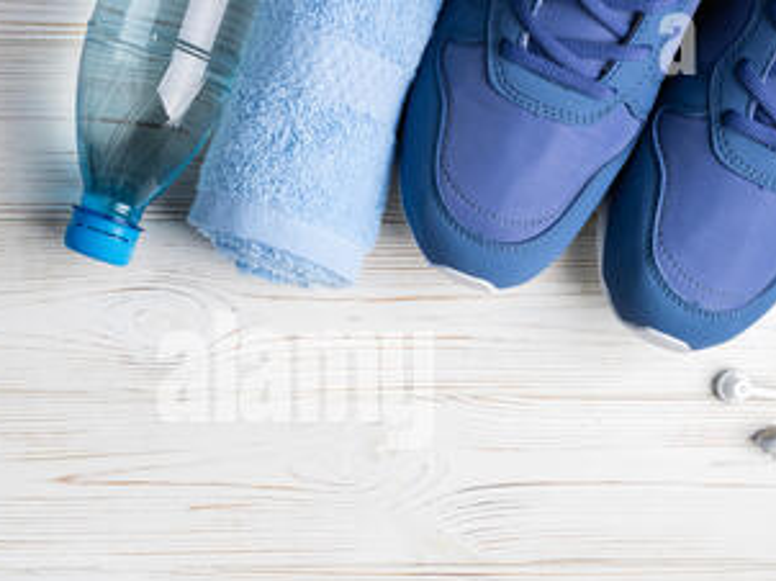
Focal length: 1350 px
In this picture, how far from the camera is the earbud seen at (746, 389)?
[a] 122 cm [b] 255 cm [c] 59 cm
[c]
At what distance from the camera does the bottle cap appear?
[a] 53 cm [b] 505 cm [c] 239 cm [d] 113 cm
[a]
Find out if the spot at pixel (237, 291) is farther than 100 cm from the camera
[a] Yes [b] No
[b]
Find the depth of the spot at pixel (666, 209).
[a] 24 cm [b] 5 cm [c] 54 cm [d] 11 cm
[c]
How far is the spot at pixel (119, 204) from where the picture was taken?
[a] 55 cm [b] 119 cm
[a]
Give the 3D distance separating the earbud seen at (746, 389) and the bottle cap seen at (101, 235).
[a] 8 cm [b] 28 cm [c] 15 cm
[b]
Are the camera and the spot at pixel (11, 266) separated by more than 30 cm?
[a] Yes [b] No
[a]
